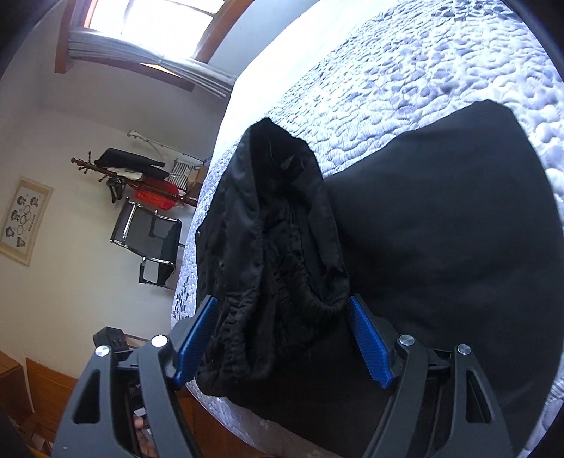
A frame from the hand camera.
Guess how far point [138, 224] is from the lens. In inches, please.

58.5 in

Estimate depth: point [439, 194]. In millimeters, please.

84 mm

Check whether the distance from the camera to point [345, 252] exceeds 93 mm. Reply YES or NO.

YES

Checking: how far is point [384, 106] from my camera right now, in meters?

0.192 m

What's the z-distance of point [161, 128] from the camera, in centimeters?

209.0 cm

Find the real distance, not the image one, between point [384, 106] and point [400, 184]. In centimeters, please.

16.2 cm

